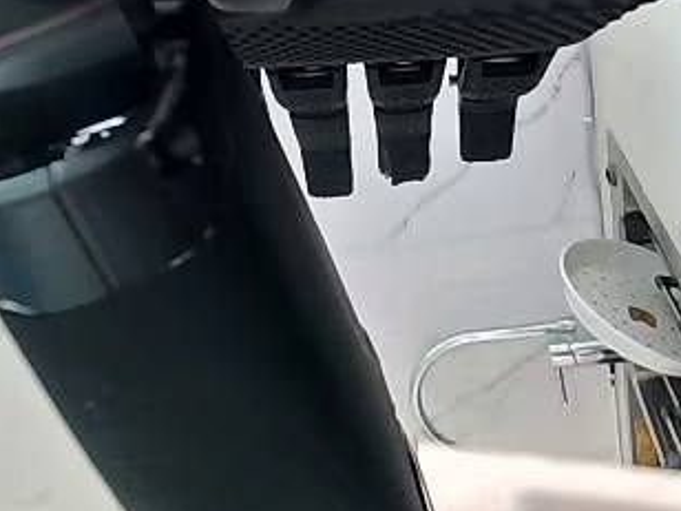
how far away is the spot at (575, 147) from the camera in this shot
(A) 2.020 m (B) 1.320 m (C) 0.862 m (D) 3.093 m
C
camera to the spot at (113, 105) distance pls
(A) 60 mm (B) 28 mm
A
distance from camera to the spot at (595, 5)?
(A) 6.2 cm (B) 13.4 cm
A
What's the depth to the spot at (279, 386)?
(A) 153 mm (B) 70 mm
B
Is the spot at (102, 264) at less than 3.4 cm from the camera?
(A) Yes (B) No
B
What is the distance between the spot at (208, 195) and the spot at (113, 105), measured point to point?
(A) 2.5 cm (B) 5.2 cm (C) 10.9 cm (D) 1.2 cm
D
